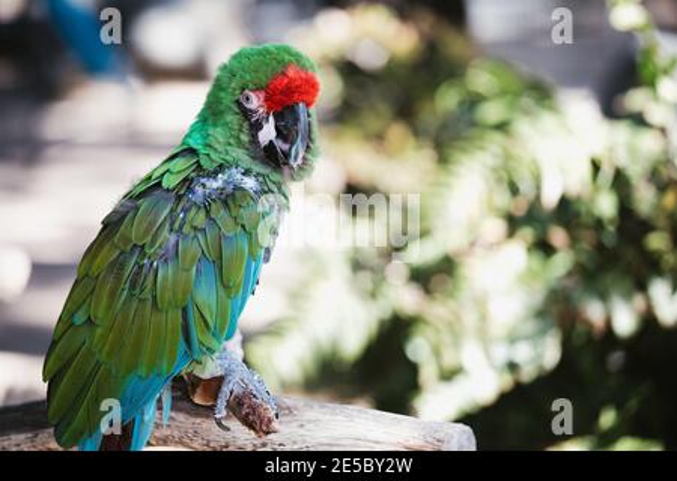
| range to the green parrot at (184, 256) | 1.21 m. |
